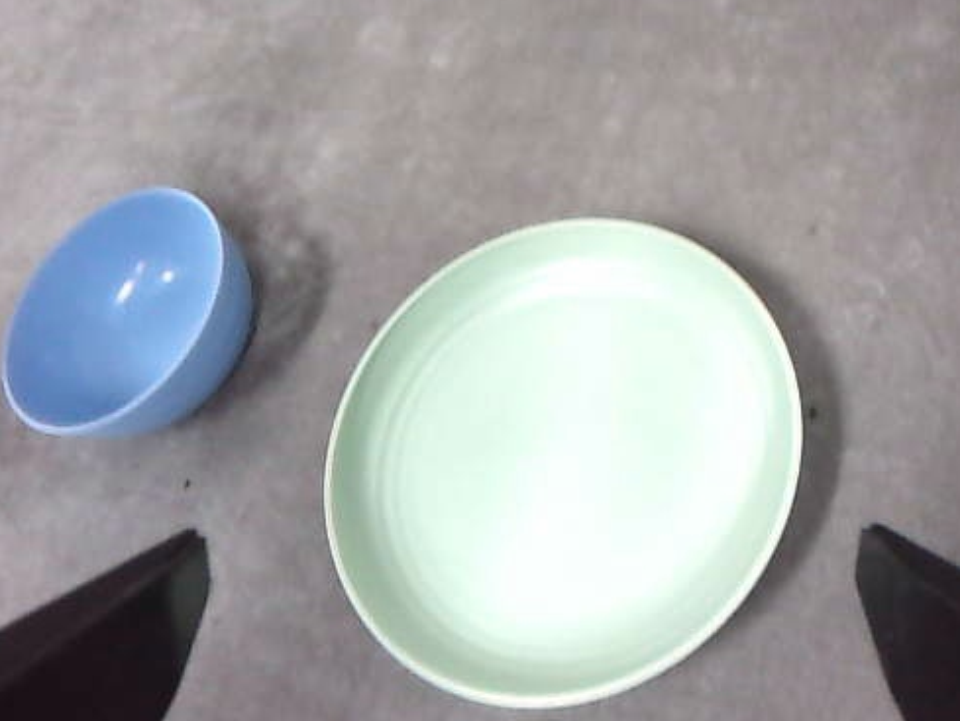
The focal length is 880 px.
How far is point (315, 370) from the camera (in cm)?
44.2
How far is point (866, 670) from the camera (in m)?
0.295
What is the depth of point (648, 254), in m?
0.371
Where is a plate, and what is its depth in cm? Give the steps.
Position in the image: (564, 458)
Endpoints: (563, 221), (563, 706)
Apparent size = 706 − 221 = 485 px
Real size ≈ 19.6 cm
Depth = focal length × real size ÷ apparent size = 880 × 19.6 ÷ 485 = 35.6 cm
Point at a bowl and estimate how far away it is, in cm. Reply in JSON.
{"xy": [124, 313], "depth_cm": 49.4}
